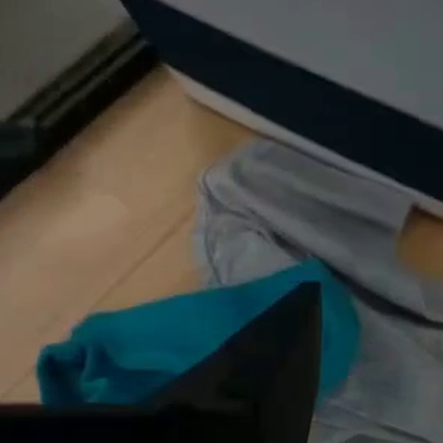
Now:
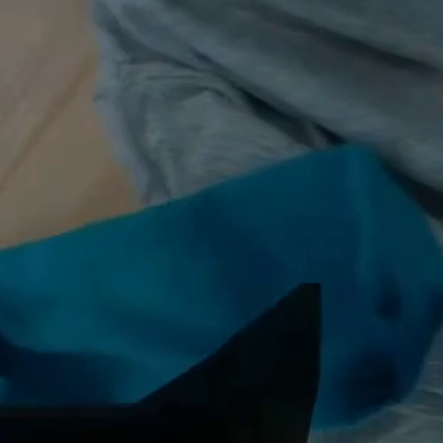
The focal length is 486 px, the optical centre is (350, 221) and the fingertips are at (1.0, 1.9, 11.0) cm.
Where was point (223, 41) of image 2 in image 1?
[267, 205]
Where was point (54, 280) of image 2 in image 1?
[144, 327]
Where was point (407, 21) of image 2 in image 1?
[371, 200]
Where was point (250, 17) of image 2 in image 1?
[283, 193]
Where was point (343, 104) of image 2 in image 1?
[327, 241]
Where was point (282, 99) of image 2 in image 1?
[293, 237]
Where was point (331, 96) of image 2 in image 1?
[321, 237]
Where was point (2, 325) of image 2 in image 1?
[111, 352]
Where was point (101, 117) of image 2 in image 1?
[192, 241]
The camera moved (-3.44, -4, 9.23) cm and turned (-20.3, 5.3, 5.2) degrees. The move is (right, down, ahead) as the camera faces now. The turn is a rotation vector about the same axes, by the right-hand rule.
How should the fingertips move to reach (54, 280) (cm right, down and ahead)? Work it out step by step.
Match in image 1: (144, 327)
Lens distortion: small
With the camera's turn undone = (144, 327) rotated by (20.3, -5.3, -5.2) degrees = (96, 174)
Shift in y = 174 − 280 = -106 px
Pixels from centre = 174 − 221 = -47 px
Depth = (focal length × move down − pixels from centre × move ahead) / shift = (486 × (-4) − (-47) × 9.23) / (-106) = (-1944 − (-433.81)) / (-106) = -1510.19 / (-106) = 14.2 cm
Right of the camera = (x − centre x) × depth / focal length = (54 − 350) × 14.2 / 486 = -8.6 cm
Down from the camera = (y − centre y) × depth / focal length = (280 − 221) × 14.2 / 486 = 1.7 cm
Offset = (right, down, depth) − fingertips = (-8.6, 1.7, 14.2) − (1.0, 1.9, 11.0) = (-9.6, -0.2, 3.2) cm
Would closing now pinch that exact spot? no
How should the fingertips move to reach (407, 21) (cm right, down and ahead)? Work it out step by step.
Match in image 1: (371, 200)
Lens distortion: small
With the camera's turn undone = (371, 200) rotated by (20.3, -5.3, -5.2) degrees = (315, 17)
Shift in x = 315 − 407 = -92 px
Pixels from centre = 315 − 350 = -35 px
Depth = (focal length × move right − pixels from centre × move ahead) / shift = (486 × (-3.44) − (-35) × 9.23) / (-92) = (-1671.84 − (-323.05)) / (-92) = -1348.79 / (-92) = 14.7 cm
Right of the camera = (x − centre x) × depth / focal length = (407 − 350) × 14.7 / 486 = 1.7 cm
Down from the camera = (y − centre y) × depth / focal length = (21 − 221) × 14.7 / 486 = -6.0 cm
Offset = (right, down, depth) − fingertips = (1.7, -6.0, 14.7) − (1.0, 1.9, 11.0) = (0.7, -7.9, 3.7) cm
Would closing now pinch that exact spot? no
